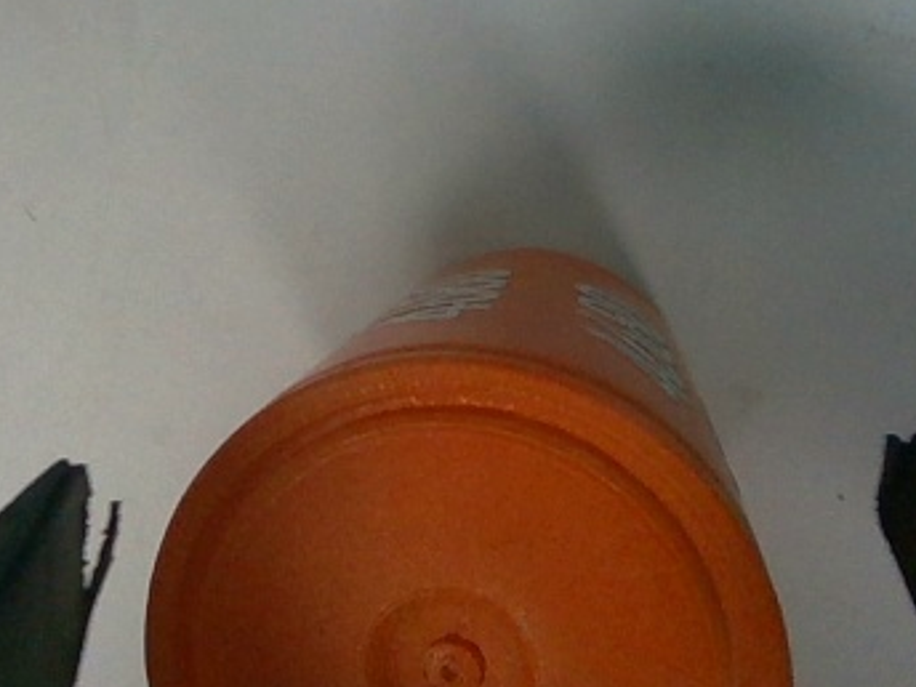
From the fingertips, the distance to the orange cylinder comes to 2.7 cm.
